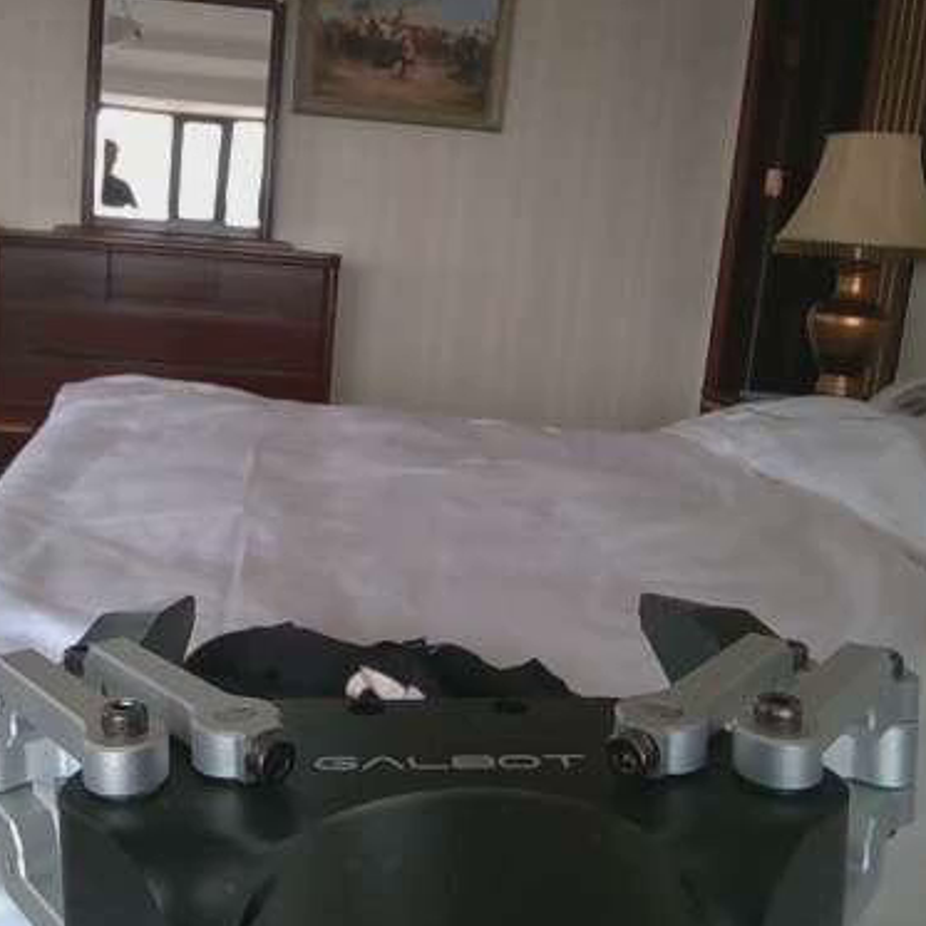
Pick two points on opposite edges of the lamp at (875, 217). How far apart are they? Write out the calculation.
True size: about 59.0 cm
Opposite edges: (810, 342), (918, 137)
Apparent size = sqrt((918 - 810)^2 + (342 - 137)^2) = 232 px
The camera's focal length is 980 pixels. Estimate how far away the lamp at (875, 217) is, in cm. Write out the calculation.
Distance from the camera = focal length * true size / apparent size = 980 * 59.0 / 232 = 249.2 cm
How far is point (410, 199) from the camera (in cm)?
378.2
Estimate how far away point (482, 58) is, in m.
3.717
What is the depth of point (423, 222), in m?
3.801
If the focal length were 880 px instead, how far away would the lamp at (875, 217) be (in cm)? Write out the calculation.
Distance from the camera = focal length * true size / apparent size = 880 * 59.0 / 232 = 223.8 cm
